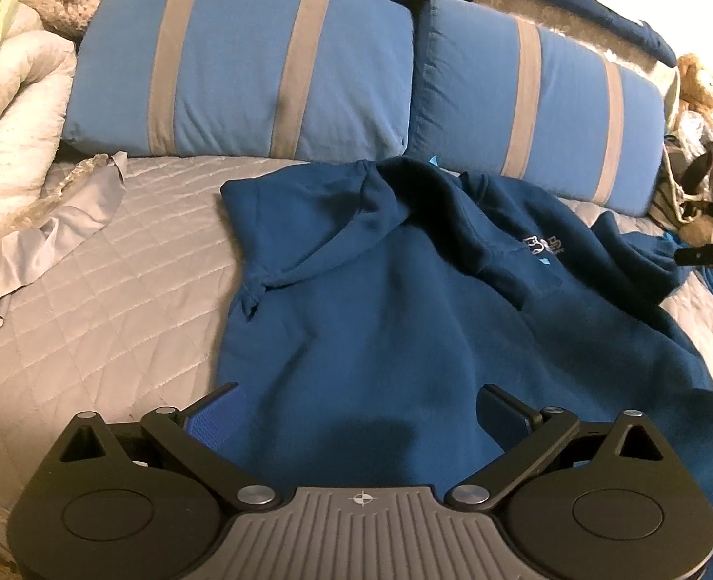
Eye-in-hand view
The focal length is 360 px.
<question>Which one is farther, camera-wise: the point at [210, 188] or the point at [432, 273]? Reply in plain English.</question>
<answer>I think the point at [210, 188].</answer>
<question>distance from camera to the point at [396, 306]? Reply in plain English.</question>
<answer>That's 272 mm.</answer>
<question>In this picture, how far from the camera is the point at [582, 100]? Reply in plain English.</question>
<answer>Approximately 500 mm.</answer>
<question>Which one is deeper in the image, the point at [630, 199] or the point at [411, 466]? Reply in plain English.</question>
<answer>That's the point at [630, 199].</answer>
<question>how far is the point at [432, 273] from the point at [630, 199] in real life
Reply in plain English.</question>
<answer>Roughly 605 mm in a straight line.</answer>
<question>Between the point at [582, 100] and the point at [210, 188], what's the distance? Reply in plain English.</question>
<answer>Roughly 637 mm in a straight line.</answer>
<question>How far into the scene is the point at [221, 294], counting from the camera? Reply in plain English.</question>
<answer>Approximately 281 mm.</answer>
